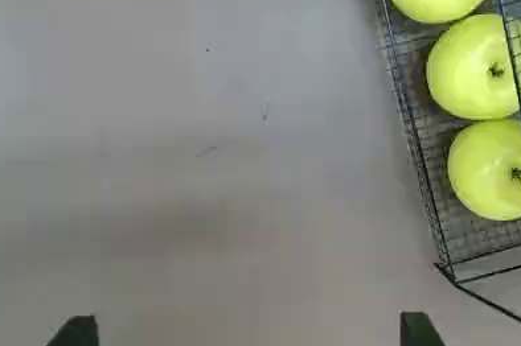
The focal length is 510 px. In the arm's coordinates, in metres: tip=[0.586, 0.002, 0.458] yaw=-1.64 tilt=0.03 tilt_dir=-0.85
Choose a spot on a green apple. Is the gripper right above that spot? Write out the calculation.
Green apple: pixel (489, 168)
Spot straight below the gripper: (268, 148)
Gap right in the picture: about 0.227 m
Gap up in the picture: about -0.013 m
Picture right, in the arm's axes = (cos(yaw), sin(yaw)) = (cos(-1.64), sin(-1.64)) = (-0.069, -0.998)
Picture up, in the arm's axes = (-sin(yaw), cos(yaw)) = (0.998, -0.069)
Move = gap right * picture right + gap up * picture up = 0.227 * (-0.069, -0.998) + (-0.013) * (0.998, -0.069) = (-0.029, -0.226) m
Target = tip + move = (0.586, 0.002) + (-0.029, -0.226) = (0.557, -0.224) m
Distance to move = sqrt((-0.029)^2 + (-0.226)^2) = 0.228 m
Lined up (within 0.02 m)? 0.228 >= 0.02, so no
